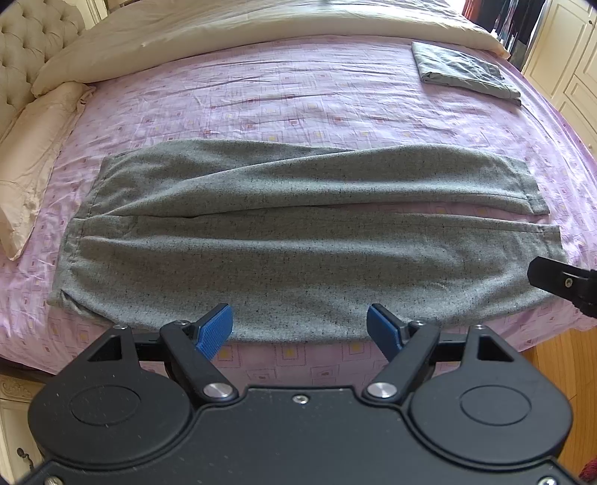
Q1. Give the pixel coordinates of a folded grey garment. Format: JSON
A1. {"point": [466, 71]}

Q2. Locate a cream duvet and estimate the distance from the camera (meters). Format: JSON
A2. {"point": [261, 26], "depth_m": 0.64}

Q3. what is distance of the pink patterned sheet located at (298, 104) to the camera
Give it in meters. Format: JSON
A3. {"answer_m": 0.50}

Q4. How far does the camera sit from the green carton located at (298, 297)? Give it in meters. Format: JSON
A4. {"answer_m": null}

